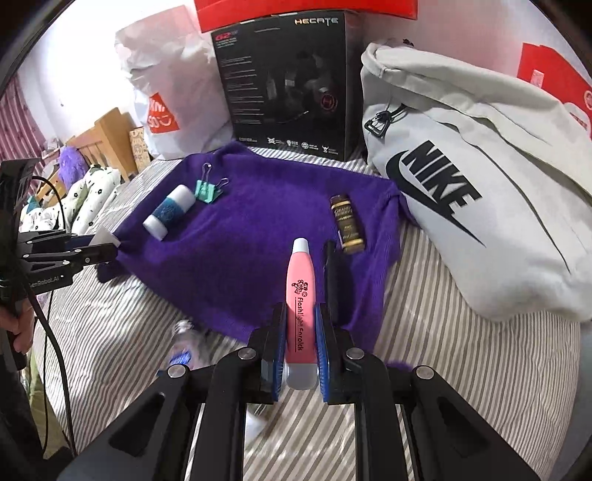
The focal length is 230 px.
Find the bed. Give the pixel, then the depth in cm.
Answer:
(462, 351), 16.2 cm

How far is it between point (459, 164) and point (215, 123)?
38.8cm

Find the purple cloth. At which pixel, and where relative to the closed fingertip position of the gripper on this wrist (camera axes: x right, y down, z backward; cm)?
(259,222), offset (-5.1, -7.2, -13.8)

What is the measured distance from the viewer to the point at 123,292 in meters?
0.23

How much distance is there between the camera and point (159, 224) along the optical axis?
0.820ft

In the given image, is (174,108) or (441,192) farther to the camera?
(174,108)

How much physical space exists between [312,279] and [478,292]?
0.17 metres

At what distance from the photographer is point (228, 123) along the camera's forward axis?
365 mm

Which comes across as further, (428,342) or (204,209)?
(204,209)

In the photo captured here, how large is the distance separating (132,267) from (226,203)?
150 mm

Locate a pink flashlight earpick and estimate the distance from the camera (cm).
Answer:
(300, 292), 12.3 cm

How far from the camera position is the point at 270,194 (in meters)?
0.29

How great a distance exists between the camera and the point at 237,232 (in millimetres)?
261

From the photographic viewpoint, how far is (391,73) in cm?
16.4

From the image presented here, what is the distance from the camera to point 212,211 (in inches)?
11.28

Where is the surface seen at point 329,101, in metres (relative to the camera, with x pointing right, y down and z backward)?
(0.039, -0.205, -0.260)

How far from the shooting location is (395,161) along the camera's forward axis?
227mm

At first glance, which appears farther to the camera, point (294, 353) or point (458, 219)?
point (458, 219)

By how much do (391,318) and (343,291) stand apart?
0.176 ft

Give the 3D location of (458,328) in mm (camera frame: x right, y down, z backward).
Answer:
(154, 75, -176)
